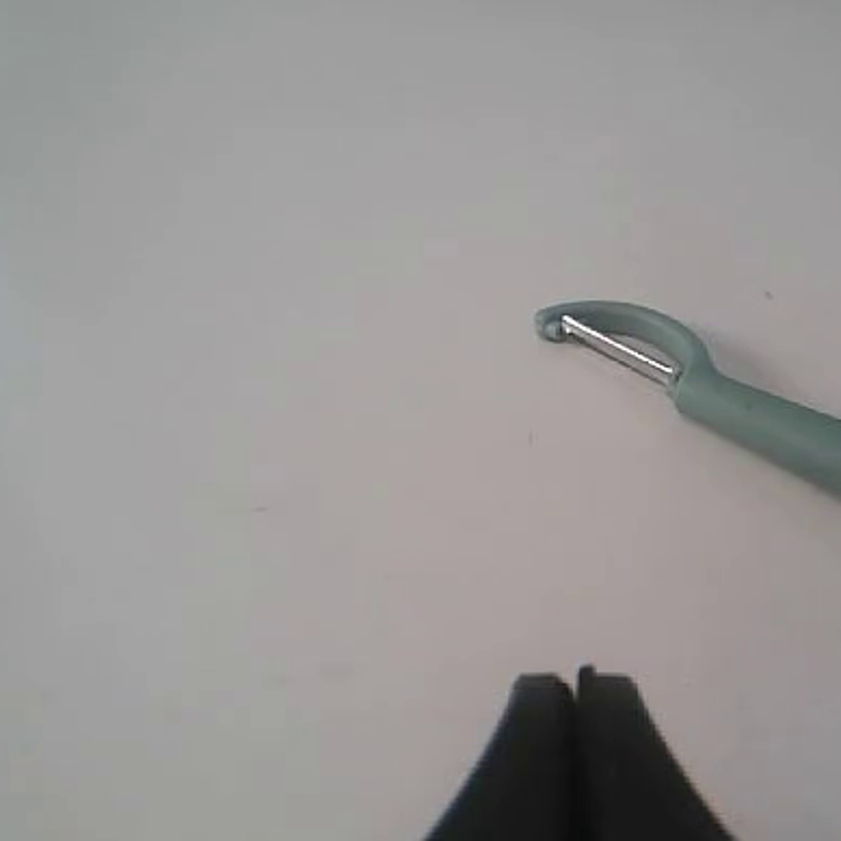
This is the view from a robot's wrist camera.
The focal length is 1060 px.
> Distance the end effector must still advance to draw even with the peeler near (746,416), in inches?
8.6 in
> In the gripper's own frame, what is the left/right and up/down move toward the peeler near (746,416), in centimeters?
right: 5.7 cm, down: 3.0 cm
